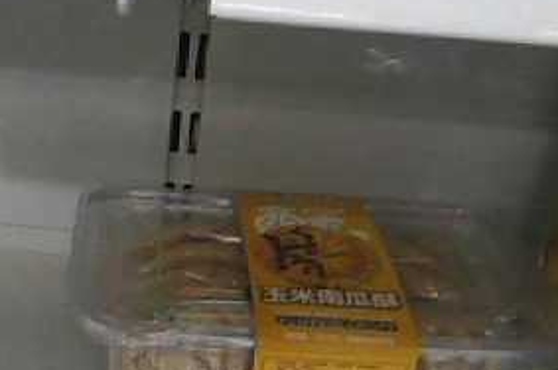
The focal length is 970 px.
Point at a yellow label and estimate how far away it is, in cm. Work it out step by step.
Pixel: (336, 333)
Opposite edges: (256, 330), (417, 331)
Apparent size = √((417 - 256)² + (331 - 330)²) = 161 px
True size ≈ 7.3 cm
Distance = focal length · true size / apparent size = 970 · 7.3 / 161 = 44.0 cm
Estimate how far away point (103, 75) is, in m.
0.602
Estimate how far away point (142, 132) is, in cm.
61.9
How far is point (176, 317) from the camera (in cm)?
44.3
